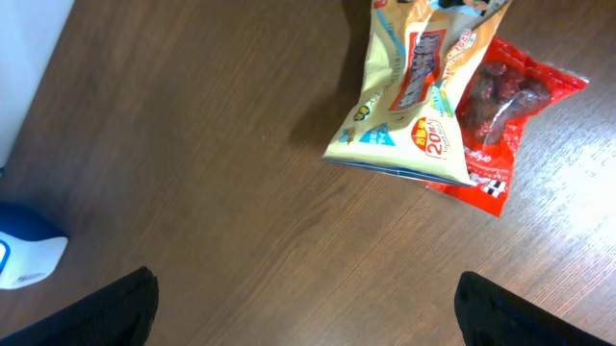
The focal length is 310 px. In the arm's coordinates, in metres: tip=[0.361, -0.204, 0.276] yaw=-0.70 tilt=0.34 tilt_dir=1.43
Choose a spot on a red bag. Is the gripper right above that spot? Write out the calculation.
Red bag: at (516, 86)
Spot straight below the gripper: (350, 167)
Offset right in the image ~ 0.154 m
Offset up in the image ~ 0.088 m
Image right, in the arm's axes = (cos(yaw), sin(yaw)) = (cos(-0.70), sin(-0.70)) = (0.765, -0.644)
Image up, in the arm's axes = (-sin(yaw), cos(yaw)) = (0.644, 0.765)
Move = offset right * image right + offset up * image up = 0.154 * (0.765, -0.644) + 0.088 * (0.644, 0.765) = (0.174, -0.032) m
New position = tip + move = (0.361, -0.204) + (0.174, -0.032) = (0.535, -0.236) m
Distance to move = sqrt(0.174**2 + (-0.032)**2) = 0.177 m
Lined up (within 0.02 m)? 0.177 >= 0.02, so no
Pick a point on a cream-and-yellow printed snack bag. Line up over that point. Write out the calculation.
Cream-and-yellow printed snack bag: at (398, 138)
Spot straight below the gripper: (350, 167)
Offset right in the image ~ 0.045 m
Offset up in the image ~ 0.038 m
Image right, in the arm's axes = (cos(yaw), sin(yaw)) = (cos(-0.70), sin(-0.70)) = (0.765, -0.644)
Image up, in the arm's axes = (-sin(yaw), cos(yaw)) = (0.644, 0.765)
Move = offset right * image right + offset up * image up = 0.045 * (0.765, -0.644) + 0.038 * (0.644, 0.765) = (0.059, 0.000) m
New position = tip + move = (0.361, -0.204) + (0.059, 0.000) = (0.420, -0.204) m
Distance to move = sqrt(0.059**2 + 0.000**2) = 0.059 m
Lined up before the move (within 0.02 m)? 0.059 >= 0.02, so no
